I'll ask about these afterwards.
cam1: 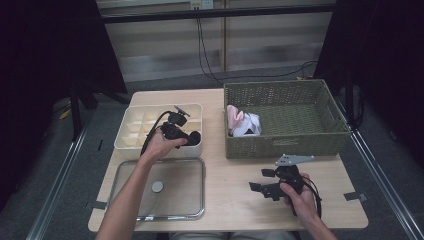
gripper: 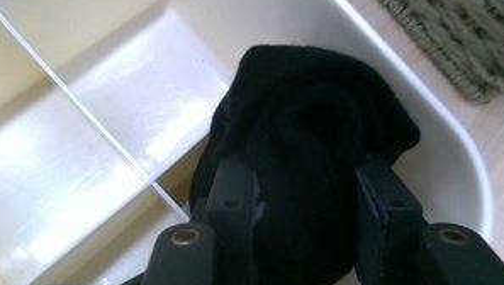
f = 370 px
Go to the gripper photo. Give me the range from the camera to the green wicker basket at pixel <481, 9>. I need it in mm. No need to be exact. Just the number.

149

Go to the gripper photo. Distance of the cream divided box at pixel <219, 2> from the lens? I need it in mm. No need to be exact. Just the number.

128

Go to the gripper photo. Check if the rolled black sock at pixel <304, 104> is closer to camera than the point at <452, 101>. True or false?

True.

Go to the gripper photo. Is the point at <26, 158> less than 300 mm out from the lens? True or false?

True.

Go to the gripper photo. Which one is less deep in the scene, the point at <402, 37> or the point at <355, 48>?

point at <355, 48>

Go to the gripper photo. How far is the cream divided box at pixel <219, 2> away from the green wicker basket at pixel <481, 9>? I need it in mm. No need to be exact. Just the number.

108

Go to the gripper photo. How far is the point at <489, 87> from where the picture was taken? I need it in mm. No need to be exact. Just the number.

170

